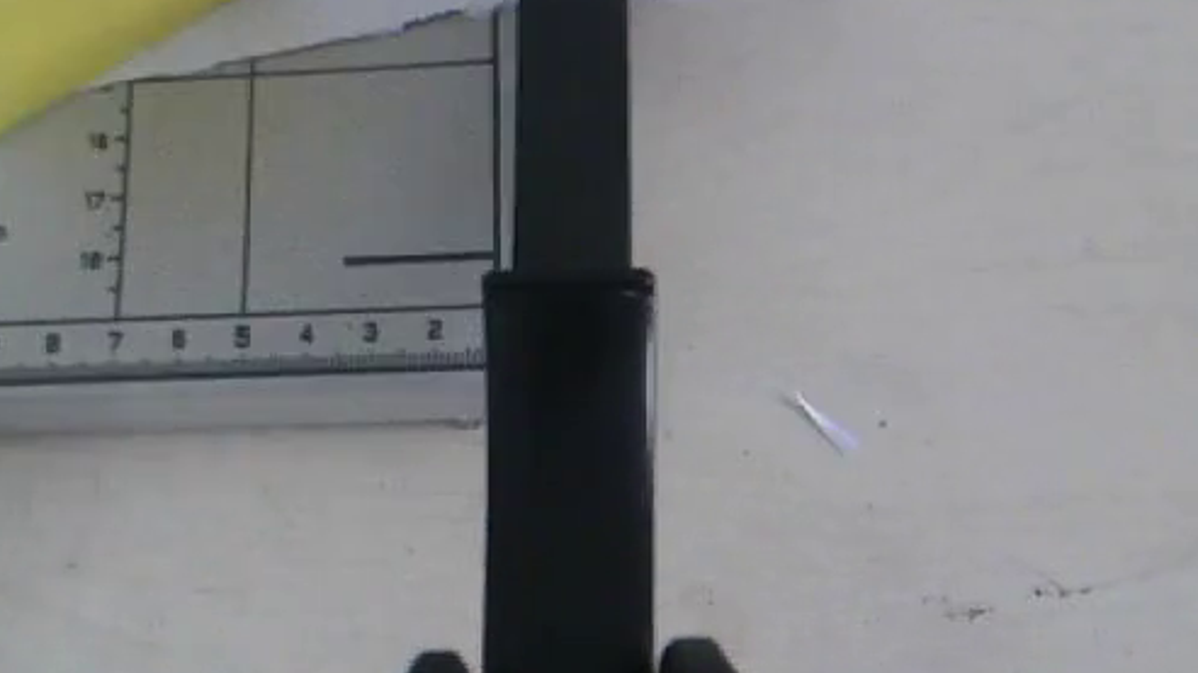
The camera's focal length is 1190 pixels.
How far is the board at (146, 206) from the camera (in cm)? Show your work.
True size ≈ 5.8 cm
Endpoints: (144, 80), (152, 425)
Apparent size = √((152 - 144)² + (425 - 80)²) = 345 px
Distance = focal length × true size / apparent size = 1190 × 5.8 / 345 = 20.0 cm
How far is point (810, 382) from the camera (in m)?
0.210
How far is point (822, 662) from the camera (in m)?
0.201
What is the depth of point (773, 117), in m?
0.220
